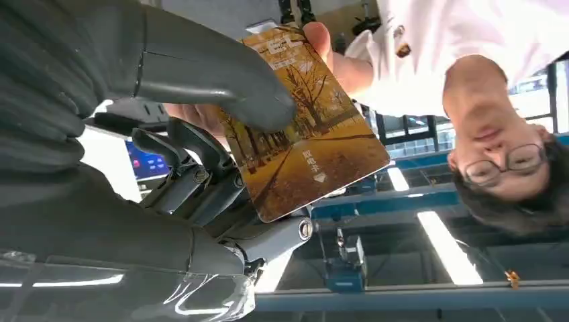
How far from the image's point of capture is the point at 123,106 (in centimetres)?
126.0

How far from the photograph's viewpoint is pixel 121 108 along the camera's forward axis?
1.26 m
